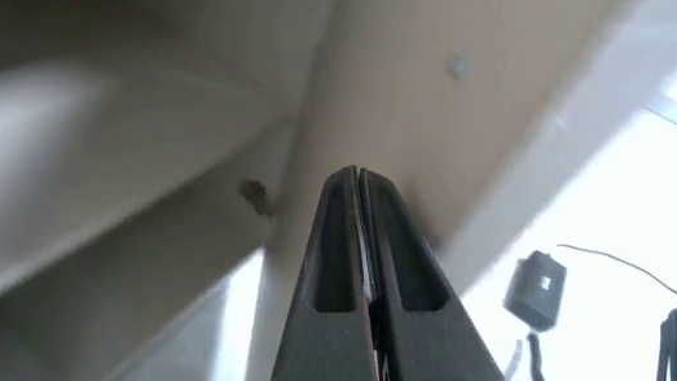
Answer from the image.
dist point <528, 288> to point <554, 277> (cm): 9.2
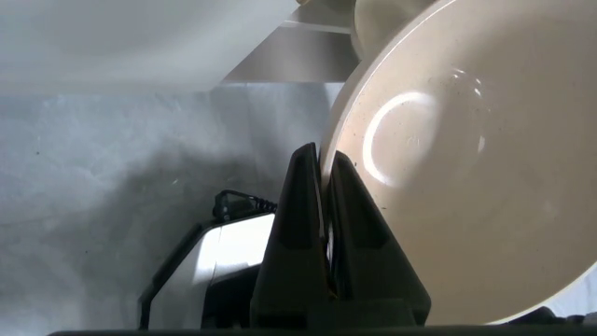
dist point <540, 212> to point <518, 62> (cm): 9.0
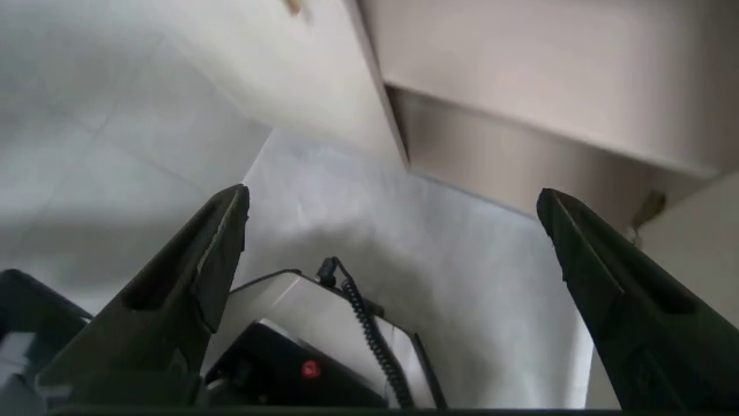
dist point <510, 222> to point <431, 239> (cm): 17.7
